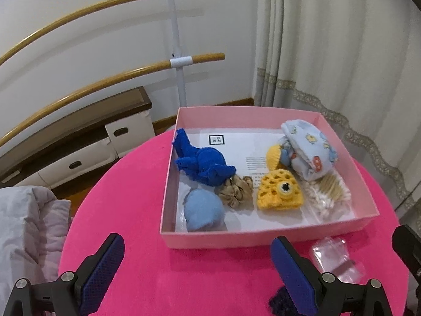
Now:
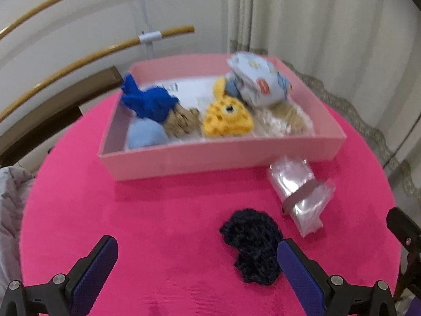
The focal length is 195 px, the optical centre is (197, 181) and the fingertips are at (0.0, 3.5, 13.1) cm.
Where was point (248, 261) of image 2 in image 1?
out of view
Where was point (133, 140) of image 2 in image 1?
[192, 215]
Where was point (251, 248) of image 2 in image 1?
out of view
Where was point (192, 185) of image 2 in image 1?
[244, 259]
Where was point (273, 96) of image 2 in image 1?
[323, 172]
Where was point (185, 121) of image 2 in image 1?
[241, 194]
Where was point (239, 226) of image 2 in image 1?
[285, 302]
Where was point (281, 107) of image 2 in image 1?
[327, 178]
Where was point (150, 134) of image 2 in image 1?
[210, 213]
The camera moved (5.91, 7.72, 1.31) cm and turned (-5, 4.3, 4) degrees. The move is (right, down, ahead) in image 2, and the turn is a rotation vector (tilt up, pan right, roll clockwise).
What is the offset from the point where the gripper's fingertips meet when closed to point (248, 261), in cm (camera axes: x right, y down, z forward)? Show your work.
Same point in image 1: out of view, so can't triangulate
Depth ≈ 18.3 cm
Right of the camera ≈ 5.2 cm
Down from the camera ≈ 8.2 cm
From the fingertips = (right, down, depth) - fingertips = (5.2, 8.2, 18.3) - (0.0, 3.5, 13.1) = (5.2, 4.7, 5.2) cm
Between the fingers? no
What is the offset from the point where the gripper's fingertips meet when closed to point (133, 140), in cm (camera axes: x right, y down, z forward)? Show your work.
Same point in image 1: (192, 215)
Lens distortion: small
Without the rotation = (192, 215) rotated by (5, -4.3, -4) degrees = (179, 199)
Shift in y = 199 - 140 = 59 px
Pixels from centre = 199 - 181 = 18 px
Depth = (focal length * move down - pixels from centre * move ahead) / shift = (195 * 7.72 - 18 * 1.31) / 59 = (1505.4 - 23.58) / 59 = 1481.82 / 59 = 25.1 cm
Right of the camera ≈ -8.6 cm
Down from the camera ≈ -5.6 cm
From the fingertips = (right, down, depth) - fingertips = (-8.6, -5.6, 25.1) - (0.0, 3.5, 13.1) = (-8.6, -9.1, 12.0) cm
Between the fingers? no
